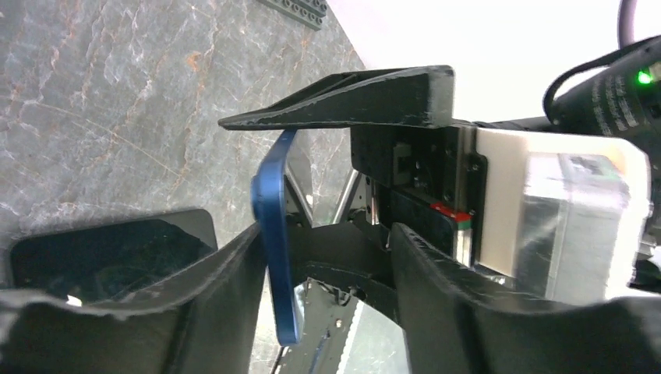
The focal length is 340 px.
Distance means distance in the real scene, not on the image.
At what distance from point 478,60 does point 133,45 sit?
19.67 inches

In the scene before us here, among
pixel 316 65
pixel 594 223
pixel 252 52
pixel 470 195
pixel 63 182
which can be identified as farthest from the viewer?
pixel 316 65

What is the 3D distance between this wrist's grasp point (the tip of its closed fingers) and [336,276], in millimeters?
42

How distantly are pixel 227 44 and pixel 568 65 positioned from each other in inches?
19.76

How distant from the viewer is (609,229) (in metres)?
0.080

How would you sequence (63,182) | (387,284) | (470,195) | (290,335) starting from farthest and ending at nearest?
(63,182), (387,284), (470,195), (290,335)

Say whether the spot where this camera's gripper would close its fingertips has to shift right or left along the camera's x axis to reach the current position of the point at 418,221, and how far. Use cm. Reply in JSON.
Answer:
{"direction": "right", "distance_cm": 4.0}

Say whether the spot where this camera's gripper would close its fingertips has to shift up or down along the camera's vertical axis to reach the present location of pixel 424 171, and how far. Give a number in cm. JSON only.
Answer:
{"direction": "up", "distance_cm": 2.6}

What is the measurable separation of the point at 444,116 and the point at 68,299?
26.7 centimetres

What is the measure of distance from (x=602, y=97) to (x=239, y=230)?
0.317m

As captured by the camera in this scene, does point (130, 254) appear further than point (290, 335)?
Yes

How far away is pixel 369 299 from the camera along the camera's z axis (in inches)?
6.85

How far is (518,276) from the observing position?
3.93 inches

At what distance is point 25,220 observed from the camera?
0.224 m

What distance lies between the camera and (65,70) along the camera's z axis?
24.6 centimetres

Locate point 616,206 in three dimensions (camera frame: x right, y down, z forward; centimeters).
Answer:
(6.7, 0.4, 7.9)

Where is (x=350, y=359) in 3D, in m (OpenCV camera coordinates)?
(0.021, 0.253, 0.495)

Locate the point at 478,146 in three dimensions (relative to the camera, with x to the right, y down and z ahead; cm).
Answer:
(5.7, -1.7, 13.3)

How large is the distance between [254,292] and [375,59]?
56.6 centimetres

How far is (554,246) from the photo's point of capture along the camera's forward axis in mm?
89

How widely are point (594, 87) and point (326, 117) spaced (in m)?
0.120

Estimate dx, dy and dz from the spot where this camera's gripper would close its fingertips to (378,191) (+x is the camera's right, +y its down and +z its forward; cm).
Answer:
(2.6, -1.7, 4.1)

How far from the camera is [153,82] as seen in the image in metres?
0.296

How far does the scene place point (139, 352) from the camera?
5.4 centimetres

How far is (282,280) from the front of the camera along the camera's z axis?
0.359 ft

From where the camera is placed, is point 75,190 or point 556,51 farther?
point 556,51

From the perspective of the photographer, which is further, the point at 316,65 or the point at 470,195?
the point at 316,65
